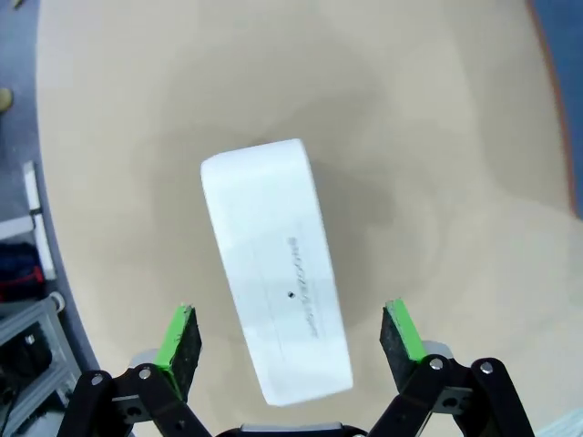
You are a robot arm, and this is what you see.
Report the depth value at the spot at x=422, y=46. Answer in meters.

About 0.192m.

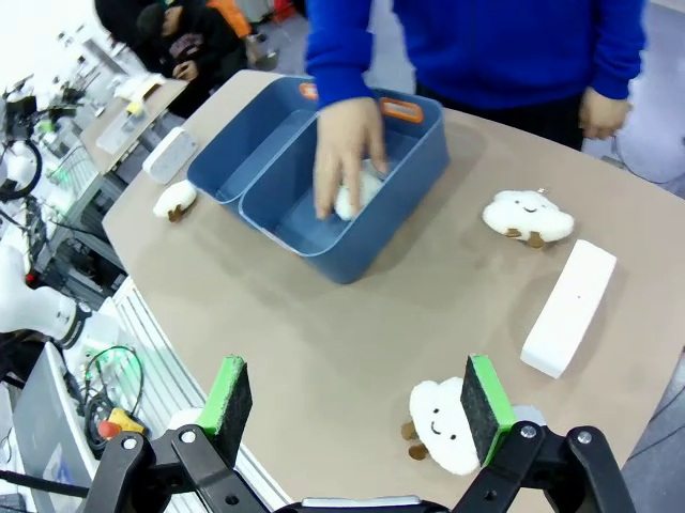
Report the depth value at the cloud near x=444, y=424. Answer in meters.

About 0.350m.

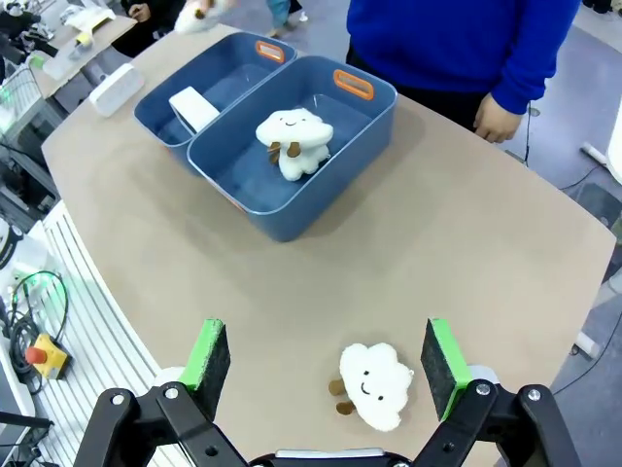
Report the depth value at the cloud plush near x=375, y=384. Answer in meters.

About 0.361m.

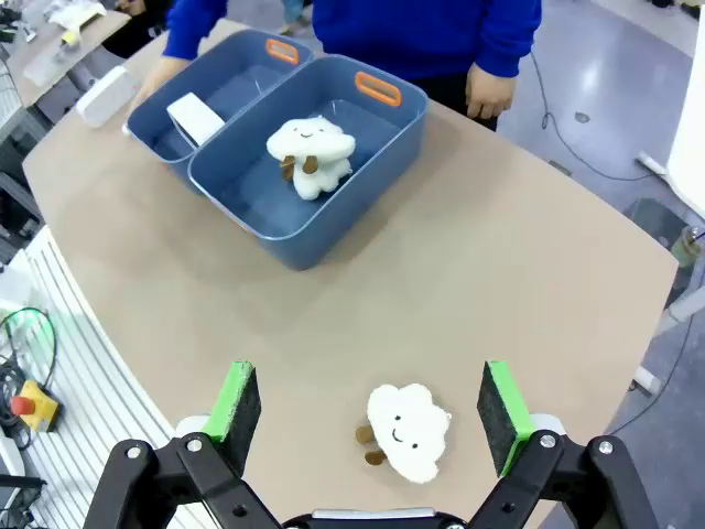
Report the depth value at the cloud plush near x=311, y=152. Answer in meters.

About 0.453m.

